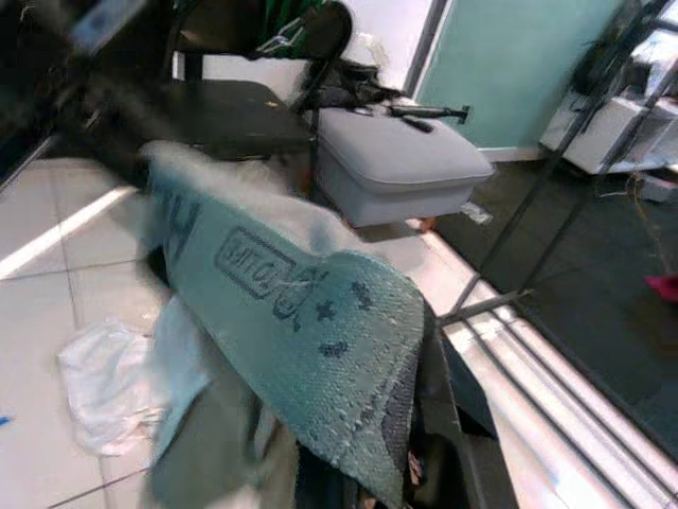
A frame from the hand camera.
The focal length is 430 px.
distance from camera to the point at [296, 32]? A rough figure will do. It's roughly 90 cm from the lens.
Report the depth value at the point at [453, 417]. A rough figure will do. That's 7 cm.
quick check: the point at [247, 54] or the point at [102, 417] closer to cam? The closer one is the point at [102, 417].
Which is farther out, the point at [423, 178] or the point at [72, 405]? I'd go with the point at [423, 178].
